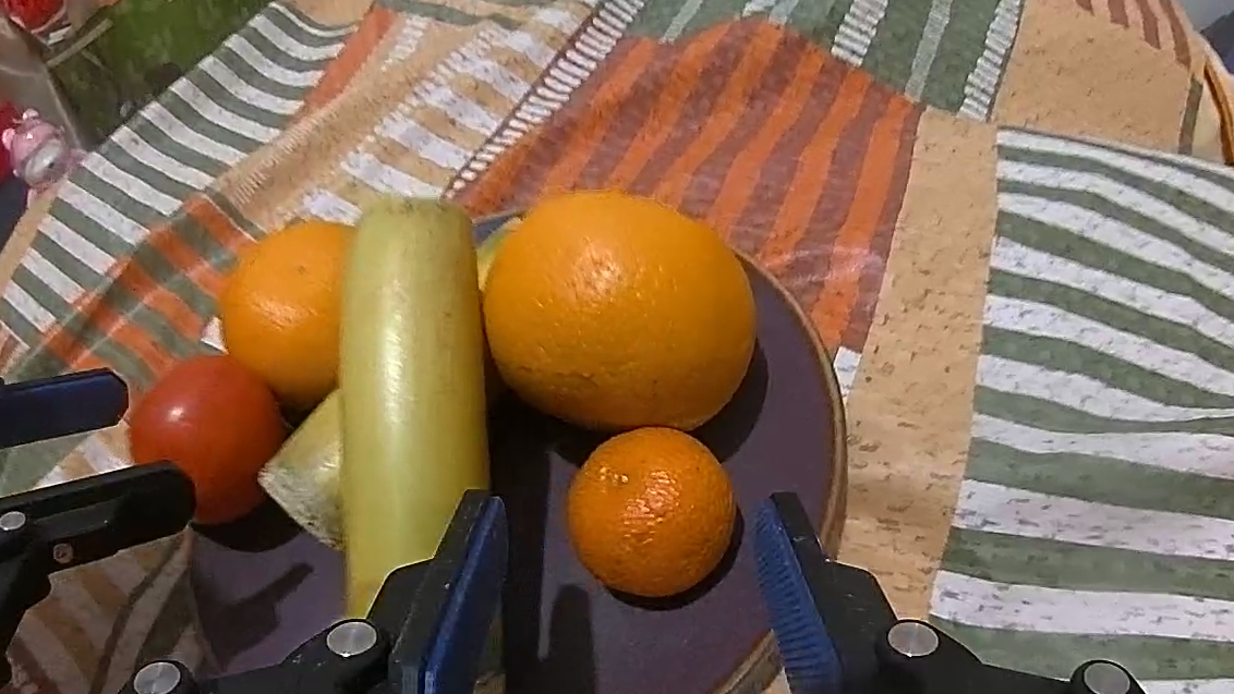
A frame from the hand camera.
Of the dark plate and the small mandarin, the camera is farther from the dark plate.
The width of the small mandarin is 3.7 cm.
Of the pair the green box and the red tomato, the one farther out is the green box.
